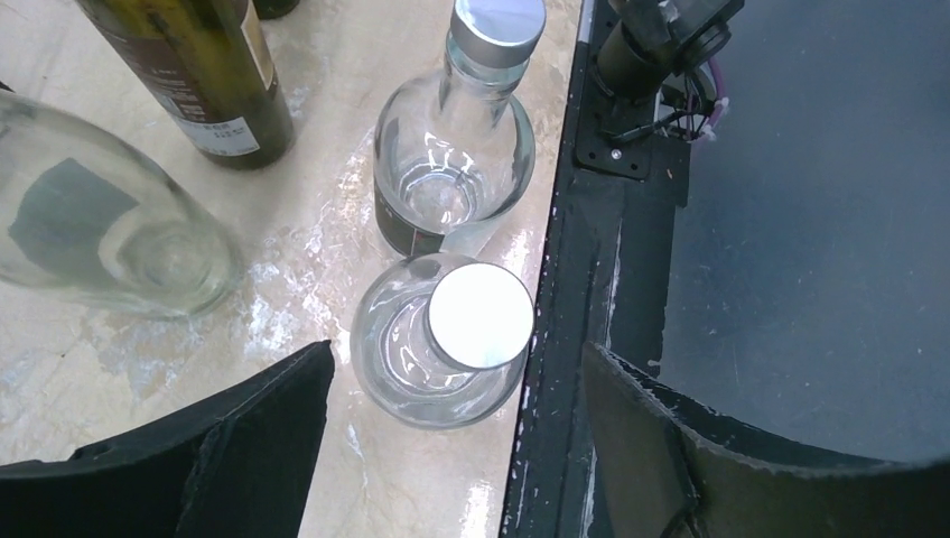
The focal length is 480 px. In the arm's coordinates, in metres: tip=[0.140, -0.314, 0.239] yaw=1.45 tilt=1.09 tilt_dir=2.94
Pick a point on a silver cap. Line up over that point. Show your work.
Silver cap: at (496, 27)
Where the gripper would land: (456, 352)
Error right in the picture: about 0.010 m
Error up in the picture: about 0.109 m
Picture right, in the arm's axes = (cos(yaw), sin(yaw)) = (cos(1.45), sin(1.45)) = (0.121, 0.993)
Picture up, in the arm's axes = (-sin(yaw), cos(yaw)) = (-0.993, 0.121)
Move = error right * picture right + error up * picture up = 0.010 * (0.121, 0.993) + 0.109 * (-0.993, 0.121) = (-0.107, 0.023) m
New position = tip + move = (0.140, -0.314) + (-0.107, 0.023) = (0.033, -0.291) m
Distance to move = sqrt((-0.107)^2 + 0.023^2) = 0.109 m
Lined up before moving (within 0.02 m)? 0.109 >= 0.02, so no
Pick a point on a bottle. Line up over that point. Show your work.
Bottle: at (453, 142)
Where the gripper would land: (456, 352)
Error right in the picture: about 0.004 m
Error up in the picture: about 0.108 m
Picture right, in the arm's axes = (cos(yaw), sin(yaw)) = (cos(1.45), sin(1.45)) = (0.121, 0.993)
Picture up, in the arm's axes = (-sin(yaw), cos(yaw)) = (-0.993, 0.121)
Move = error right * picture right + error up * picture up = 0.004 * (0.121, 0.993) + 0.108 * (-0.993, 0.121) = (-0.107, 0.017) m
New position = tip + move = (0.140, -0.314) + (-0.107, 0.017) = (0.033, -0.297) m
Distance to move = sqrt((-0.107)^2 + 0.017^2) = 0.108 m
Lined up before moving (within 0.02 m)? 0.108 >= 0.02, so no
